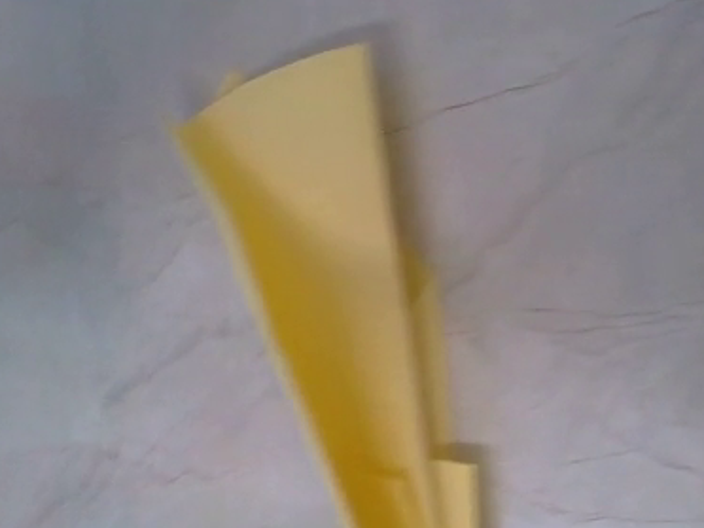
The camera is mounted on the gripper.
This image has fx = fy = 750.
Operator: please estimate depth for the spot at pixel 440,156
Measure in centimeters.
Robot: 17.7 centimeters.
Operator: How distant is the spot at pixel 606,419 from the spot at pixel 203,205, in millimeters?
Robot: 137 millimeters.
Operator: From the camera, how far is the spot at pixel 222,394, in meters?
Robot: 0.229 meters.
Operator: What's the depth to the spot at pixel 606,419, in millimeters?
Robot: 151 millimeters.
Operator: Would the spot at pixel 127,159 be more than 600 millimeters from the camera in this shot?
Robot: No.
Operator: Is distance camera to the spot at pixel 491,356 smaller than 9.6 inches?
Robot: Yes.
